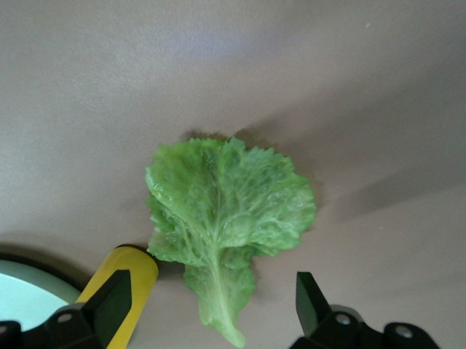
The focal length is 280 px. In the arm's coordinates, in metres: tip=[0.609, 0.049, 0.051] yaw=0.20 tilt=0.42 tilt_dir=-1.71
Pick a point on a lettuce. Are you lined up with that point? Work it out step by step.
Lettuce: pixel (228, 203)
Spot straight below the gripper: (225, 240)
Gap right in the image ≈ 0.002 m
Gap up in the image ≈ 0.026 m
Image right, in the arm's axes = (cos(yaw), sin(yaw)) = (cos(0.20), sin(0.20)) = (0.980, 0.199)
Image up, in the arm's axes = (-sin(yaw), cos(yaw)) = (-0.199, 0.980)
Move = gap right × image right + gap up × image up = 0.002 × (0.980, 0.199) + 0.026 × (-0.199, 0.980) = (-0.003, 0.026) m
Goal = tip + move = (0.609, 0.049) + (-0.003, 0.026) = (0.606, 0.075) m
Distance to move = √((-0.003)² + 0.026²) = 0.026 m
Lined up (within 0.02 m)? 0.026 ≥ 0.02, so no
